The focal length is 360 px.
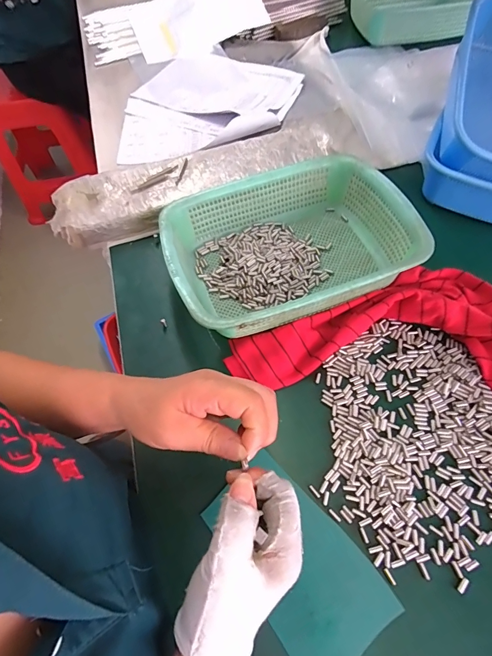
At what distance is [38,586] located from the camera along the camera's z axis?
16.2cm

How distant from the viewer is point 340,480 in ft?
1.20

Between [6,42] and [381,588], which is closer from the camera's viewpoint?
[381,588]

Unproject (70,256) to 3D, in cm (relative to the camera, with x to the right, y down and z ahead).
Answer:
(-78.4, -31.8, 160.6)

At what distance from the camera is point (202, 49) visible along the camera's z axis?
790 millimetres

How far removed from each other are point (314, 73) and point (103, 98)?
1.402 feet

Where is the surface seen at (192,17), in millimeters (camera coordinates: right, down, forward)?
(-121, -702, 812)

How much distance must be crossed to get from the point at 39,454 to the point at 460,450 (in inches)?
15.13

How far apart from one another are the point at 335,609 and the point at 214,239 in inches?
17.47

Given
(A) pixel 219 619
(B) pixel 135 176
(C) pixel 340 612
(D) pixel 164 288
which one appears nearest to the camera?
(A) pixel 219 619

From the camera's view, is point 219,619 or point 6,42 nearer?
point 219,619

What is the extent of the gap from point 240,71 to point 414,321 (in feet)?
2.11

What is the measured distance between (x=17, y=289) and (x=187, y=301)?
1.55 meters

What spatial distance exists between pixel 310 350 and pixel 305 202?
0.24 meters

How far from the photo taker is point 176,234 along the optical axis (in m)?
0.46

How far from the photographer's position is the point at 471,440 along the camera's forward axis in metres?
0.38

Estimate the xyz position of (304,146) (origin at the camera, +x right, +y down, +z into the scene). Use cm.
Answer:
(9.4, -29.0, 57.8)

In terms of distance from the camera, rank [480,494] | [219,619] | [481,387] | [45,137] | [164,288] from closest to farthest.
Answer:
[219,619] < [480,494] < [481,387] < [164,288] < [45,137]

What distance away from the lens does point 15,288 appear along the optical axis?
62.75 inches

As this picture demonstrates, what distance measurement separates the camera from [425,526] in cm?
34.1

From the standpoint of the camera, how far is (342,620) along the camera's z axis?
0.31 m

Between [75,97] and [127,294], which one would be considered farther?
[75,97]

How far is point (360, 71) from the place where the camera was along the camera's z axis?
719mm
